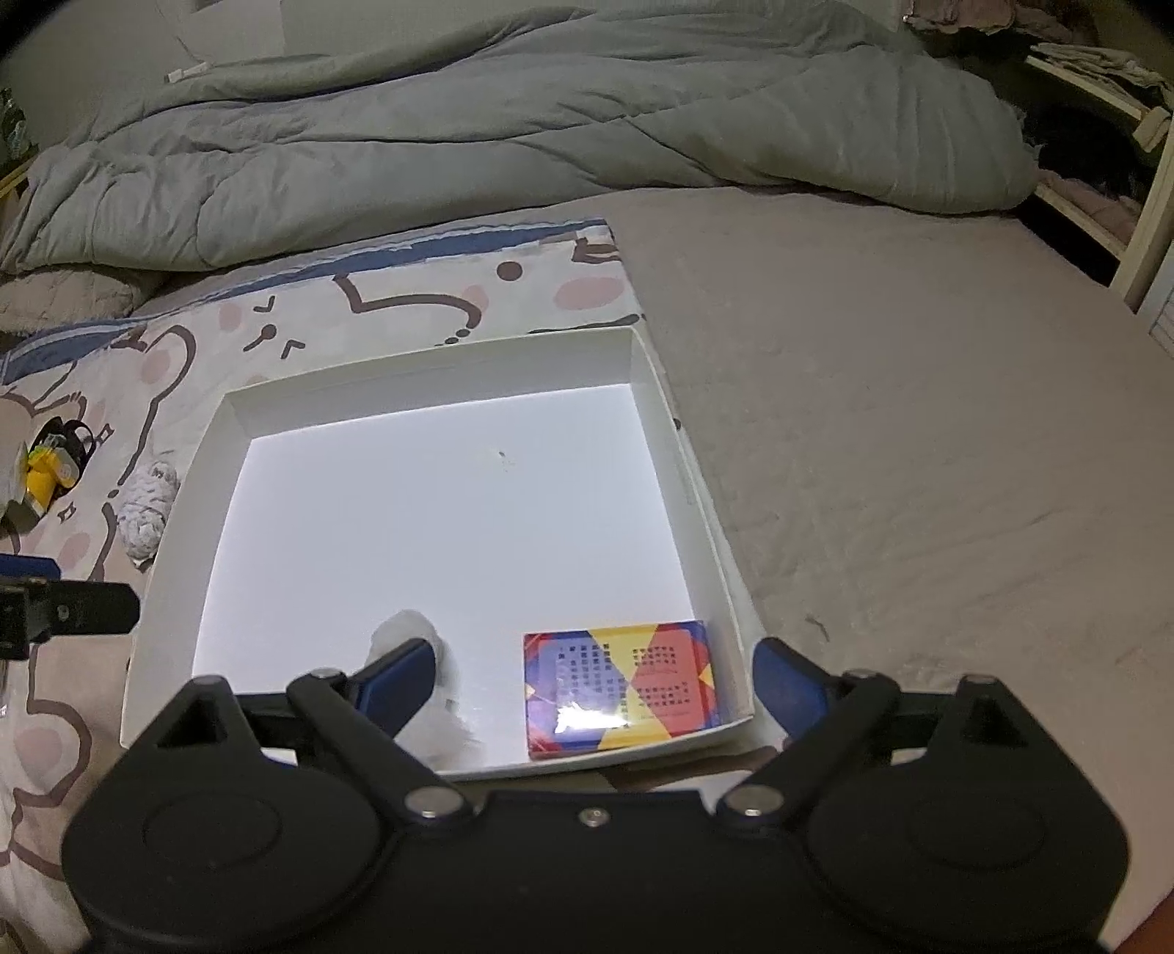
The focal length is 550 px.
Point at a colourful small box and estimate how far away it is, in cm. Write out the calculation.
Pixel: (617, 687)
Opposite edges: (526, 697), (713, 682)
Size in the image = √((713 − 526)² + (697 − 682)²) = 188 px
Real size ≈ 8.8 cm
Distance from the camera = focal length × real size / size in the image = 550 × 8.8 / 188 = 25.7 cm
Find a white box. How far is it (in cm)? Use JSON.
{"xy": [503, 488], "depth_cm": 34.1}
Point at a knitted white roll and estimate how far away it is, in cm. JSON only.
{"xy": [152, 488], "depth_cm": 30.9}
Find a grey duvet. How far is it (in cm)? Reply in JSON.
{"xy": [221, 166], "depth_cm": 54.3}
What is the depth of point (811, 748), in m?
0.066
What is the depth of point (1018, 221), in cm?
69.7
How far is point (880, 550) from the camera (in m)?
0.328
